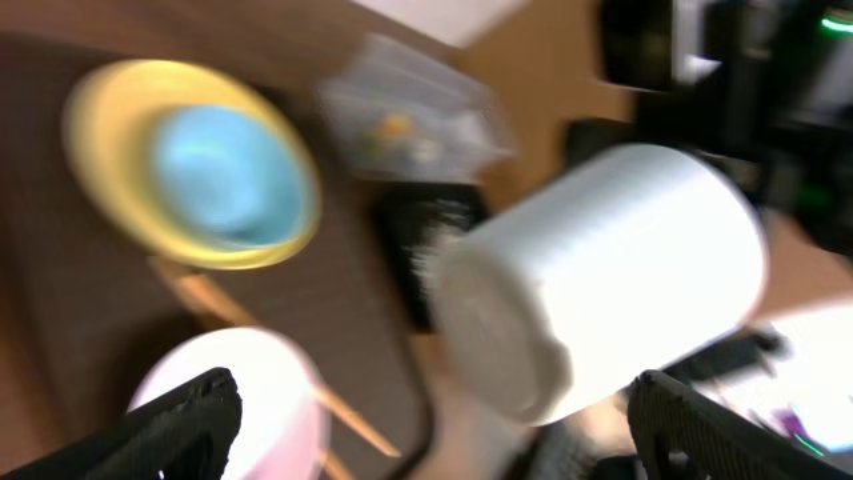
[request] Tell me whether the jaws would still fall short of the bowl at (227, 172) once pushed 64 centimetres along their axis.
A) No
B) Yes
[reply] A
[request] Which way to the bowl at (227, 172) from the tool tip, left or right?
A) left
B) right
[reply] A
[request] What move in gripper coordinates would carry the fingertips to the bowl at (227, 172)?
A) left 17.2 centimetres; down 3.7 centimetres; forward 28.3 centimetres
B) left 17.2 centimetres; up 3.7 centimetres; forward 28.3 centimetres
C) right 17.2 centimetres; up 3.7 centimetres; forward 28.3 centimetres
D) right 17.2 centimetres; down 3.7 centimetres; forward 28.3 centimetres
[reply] A
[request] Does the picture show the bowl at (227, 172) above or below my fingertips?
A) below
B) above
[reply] B
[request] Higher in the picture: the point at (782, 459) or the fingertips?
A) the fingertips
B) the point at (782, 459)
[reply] A
